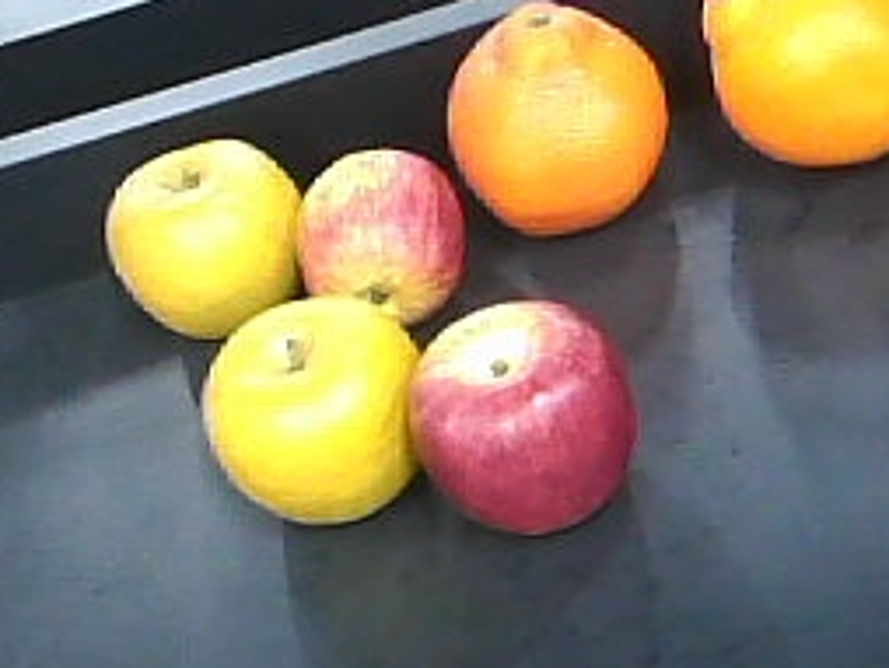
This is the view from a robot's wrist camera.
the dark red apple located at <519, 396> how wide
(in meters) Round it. Maybe 0.08 meters.
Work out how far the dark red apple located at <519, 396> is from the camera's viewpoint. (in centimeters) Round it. About 57 centimeters from the camera.
